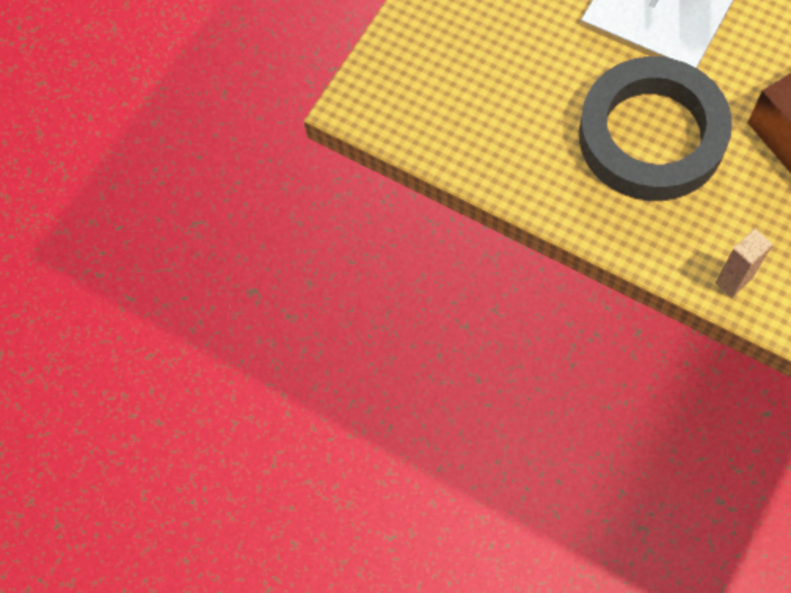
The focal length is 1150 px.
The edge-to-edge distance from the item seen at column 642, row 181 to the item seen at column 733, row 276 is 6.7cm.
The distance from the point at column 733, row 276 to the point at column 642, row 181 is 10.1cm.
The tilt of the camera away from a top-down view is 23°.
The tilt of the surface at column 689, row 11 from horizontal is 0°.
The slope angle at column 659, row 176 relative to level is 0°.
